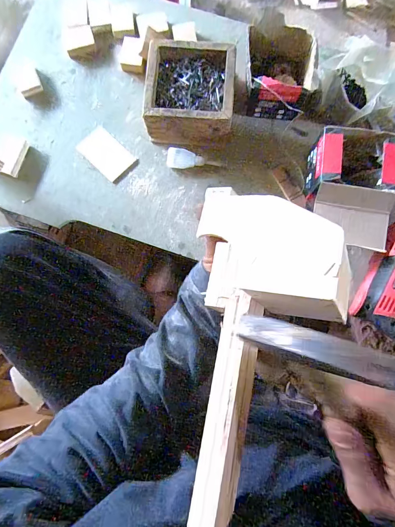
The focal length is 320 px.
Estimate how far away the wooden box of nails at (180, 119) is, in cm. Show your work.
Edge pixels: (188, 41), (188, 146)
Physical span: about 17.9 cm
Apparent span = 146 - 41 = 105 px
Depth = focal length * physical span / apparent span = 320 * 17.9 / 105 = 54.6 cm
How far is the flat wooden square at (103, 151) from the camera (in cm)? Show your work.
Edge pixels: (87, 136), (126, 172)
Physical span: about 9.5 cm
Apparent span = sqrt((126 - 87)^2 + (172 - 136)^2) = 53 px
Depth = focal length * physical span / apparent span = 320 * 9.5 / 53 = 57.4 cm
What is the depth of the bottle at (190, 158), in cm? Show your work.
Edge pixels: (166, 157), (222, 164)
Physical span: about 9.8 cm
Apparent span = sqrt((222 - 166)^2 + (164 - 157)^2) = 56 px
Depth = focal length * physical span / apparent span = 320 * 9.8 / 56 = 56.0 cm
